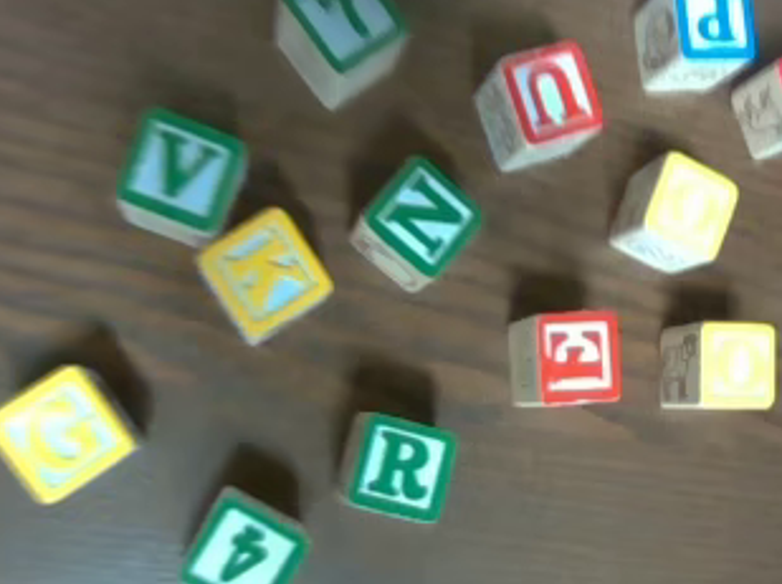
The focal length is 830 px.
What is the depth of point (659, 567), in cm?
31.4
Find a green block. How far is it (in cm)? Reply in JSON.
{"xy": [251, 542], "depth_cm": 24.7}
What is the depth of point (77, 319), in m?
0.263
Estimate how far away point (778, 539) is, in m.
0.327
